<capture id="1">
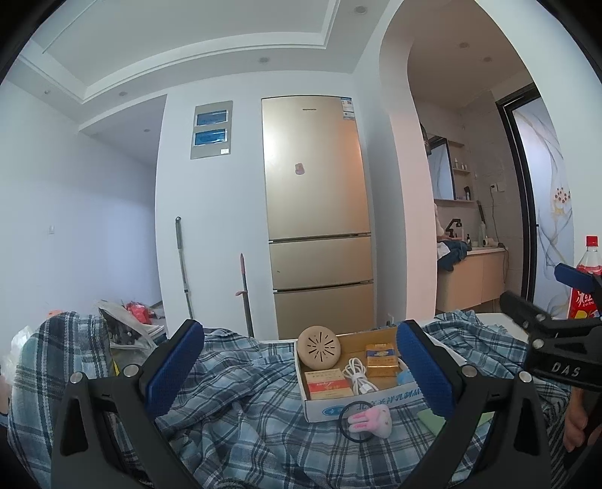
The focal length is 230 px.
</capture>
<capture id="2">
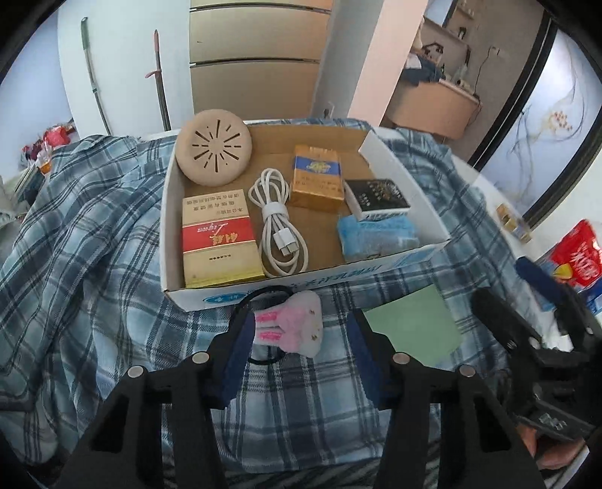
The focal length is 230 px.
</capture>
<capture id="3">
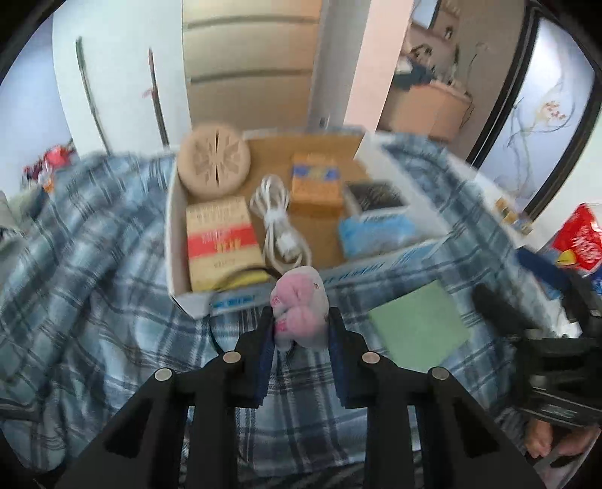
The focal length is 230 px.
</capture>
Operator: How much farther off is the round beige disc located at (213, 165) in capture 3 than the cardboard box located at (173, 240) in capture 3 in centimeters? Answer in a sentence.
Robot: Seen from the camera, the round beige disc located at (213, 165) in capture 3 lies further off than the cardboard box located at (173, 240) in capture 3 by about 6.0 cm.
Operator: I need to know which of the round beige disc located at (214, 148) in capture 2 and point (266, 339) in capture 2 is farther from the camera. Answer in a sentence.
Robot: Of the round beige disc located at (214, 148) in capture 2 and point (266, 339) in capture 2, the one with the larger depth is the round beige disc located at (214, 148) in capture 2.
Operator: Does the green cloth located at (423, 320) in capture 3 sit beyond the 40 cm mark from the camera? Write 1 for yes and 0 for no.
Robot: 0
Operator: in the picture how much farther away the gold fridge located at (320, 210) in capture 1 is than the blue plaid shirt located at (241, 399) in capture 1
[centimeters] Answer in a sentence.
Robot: Along the viewing axis, the gold fridge located at (320, 210) in capture 1 lies beyond the blue plaid shirt located at (241, 399) in capture 1 by 85.8 cm.
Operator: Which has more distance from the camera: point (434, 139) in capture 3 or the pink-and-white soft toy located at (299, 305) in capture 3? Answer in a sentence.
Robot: Of the pair the pink-and-white soft toy located at (299, 305) in capture 3 and point (434, 139) in capture 3, the one farther out is point (434, 139) in capture 3.
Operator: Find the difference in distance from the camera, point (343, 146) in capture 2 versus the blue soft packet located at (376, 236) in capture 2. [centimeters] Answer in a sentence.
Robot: From the viewpoint, point (343, 146) in capture 2 is farther than the blue soft packet located at (376, 236) in capture 2 by approximately 9.7 cm.
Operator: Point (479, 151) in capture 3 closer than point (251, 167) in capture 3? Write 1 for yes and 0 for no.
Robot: 0
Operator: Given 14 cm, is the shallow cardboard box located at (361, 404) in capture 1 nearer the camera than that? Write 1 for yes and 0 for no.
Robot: 0
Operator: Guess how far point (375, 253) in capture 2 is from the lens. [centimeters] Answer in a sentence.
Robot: Point (375, 253) in capture 2 has a depth from the camera of 18.1 cm.
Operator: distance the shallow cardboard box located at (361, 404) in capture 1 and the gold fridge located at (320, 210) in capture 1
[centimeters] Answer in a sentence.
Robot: In the real scene, the shallow cardboard box located at (361, 404) in capture 1 and the gold fridge located at (320, 210) in capture 1 are separated by 98.0 cm, point to point.
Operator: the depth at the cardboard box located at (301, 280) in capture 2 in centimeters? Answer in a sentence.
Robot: The cardboard box located at (301, 280) in capture 2 has a depth from the camera of 15.1 cm.
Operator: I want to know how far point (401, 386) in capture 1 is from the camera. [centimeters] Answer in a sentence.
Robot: Measured from the camera, point (401, 386) in capture 1 is 23.0 cm away.
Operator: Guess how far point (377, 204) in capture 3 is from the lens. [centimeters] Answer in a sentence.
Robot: The depth of point (377, 204) in capture 3 is 22.4 cm.
